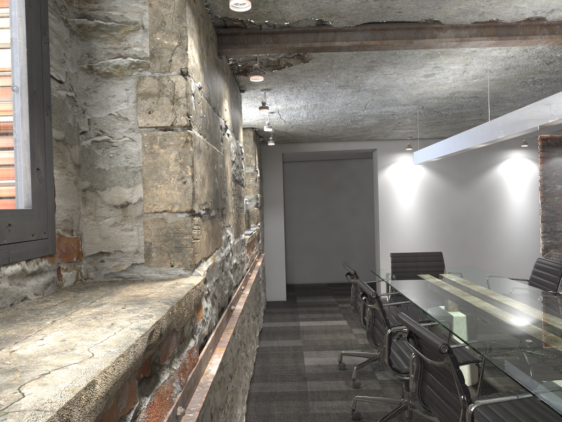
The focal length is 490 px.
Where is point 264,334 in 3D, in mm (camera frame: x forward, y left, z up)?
(4936, 164, -1249)

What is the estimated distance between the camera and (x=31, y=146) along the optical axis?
1280 mm

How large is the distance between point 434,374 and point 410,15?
61.5 inches

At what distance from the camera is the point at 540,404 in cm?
196

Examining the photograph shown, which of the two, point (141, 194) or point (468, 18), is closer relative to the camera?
point (141, 194)

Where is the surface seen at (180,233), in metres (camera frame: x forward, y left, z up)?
(1.59, 0.33, -0.07)

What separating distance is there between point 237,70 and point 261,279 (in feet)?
9.30

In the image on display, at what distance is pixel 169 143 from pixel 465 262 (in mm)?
5870

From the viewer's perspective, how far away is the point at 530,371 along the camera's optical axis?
5.47 ft

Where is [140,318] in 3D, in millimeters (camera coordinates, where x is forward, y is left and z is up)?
(1026, 296, -227)

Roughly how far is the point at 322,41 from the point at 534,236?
17.9 ft

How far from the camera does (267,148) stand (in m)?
6.62

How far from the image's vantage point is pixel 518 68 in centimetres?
317

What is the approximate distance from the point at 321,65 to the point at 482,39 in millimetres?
963

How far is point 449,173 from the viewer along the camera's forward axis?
6.60 meters

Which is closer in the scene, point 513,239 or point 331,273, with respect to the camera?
point 513,239

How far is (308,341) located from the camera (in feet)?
15.2

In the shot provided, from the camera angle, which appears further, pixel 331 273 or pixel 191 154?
pixel 331 273

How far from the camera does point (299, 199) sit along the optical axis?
314 inches

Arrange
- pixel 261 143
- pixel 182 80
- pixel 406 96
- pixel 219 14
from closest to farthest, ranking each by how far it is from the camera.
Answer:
pixel 182 80 → pixel 219 14 → pixel 406 96 → pixel 261 143

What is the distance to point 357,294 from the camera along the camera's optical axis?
12.6 feet

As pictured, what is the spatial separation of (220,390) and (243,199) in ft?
5.56

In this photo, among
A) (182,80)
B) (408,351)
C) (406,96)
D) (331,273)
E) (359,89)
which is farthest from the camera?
(331,273)
